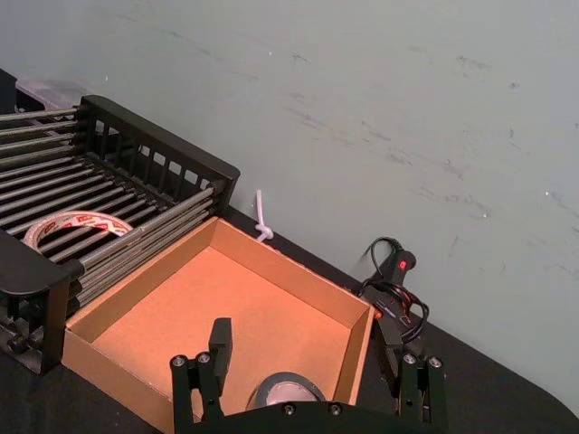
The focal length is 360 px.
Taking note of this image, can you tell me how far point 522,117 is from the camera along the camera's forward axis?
1.192 feet

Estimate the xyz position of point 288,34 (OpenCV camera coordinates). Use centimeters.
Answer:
(-0.4, -21.7, 41.0)

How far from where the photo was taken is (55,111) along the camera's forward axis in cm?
37.9

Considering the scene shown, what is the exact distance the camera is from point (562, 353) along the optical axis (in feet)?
1.44

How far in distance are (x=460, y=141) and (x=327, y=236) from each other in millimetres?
199

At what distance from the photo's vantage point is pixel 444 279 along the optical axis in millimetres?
454

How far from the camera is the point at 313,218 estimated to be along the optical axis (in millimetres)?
483

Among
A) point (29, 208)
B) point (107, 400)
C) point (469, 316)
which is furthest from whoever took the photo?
point (469, 316)

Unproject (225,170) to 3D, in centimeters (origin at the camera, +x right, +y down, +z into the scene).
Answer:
(-7.3, -5.7, 39.5)

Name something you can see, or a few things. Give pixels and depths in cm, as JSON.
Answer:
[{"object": "silver tape", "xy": [284, 393], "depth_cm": 27.4}, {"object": "brown box", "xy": [181, 316], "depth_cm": 32.1}]

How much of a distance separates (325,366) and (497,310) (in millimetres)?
253

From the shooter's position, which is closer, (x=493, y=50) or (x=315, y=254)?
(x=493, y=50)

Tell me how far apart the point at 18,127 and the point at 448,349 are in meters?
0.56

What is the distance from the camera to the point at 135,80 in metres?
0.50

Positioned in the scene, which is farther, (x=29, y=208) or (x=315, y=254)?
(x=315, y=254)

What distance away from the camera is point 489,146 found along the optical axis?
0.38 metres

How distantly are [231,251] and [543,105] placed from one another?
1.185 ft

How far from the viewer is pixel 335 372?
0.34 m
